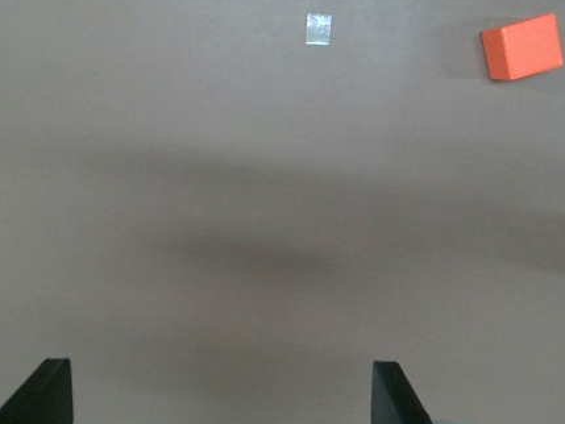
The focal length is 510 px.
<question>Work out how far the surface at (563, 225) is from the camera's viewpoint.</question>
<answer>56.0 centimetres</answer>
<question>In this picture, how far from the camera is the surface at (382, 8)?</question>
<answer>49.8 centimetres</answer>
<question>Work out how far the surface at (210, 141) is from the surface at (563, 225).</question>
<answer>38.7 centimetres</answer>
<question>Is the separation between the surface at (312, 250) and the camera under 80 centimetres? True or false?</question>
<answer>True</answer>
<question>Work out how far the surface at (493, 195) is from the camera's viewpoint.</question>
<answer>55.0 centimetres</answer>
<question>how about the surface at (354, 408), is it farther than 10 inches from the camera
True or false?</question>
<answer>True</answer>
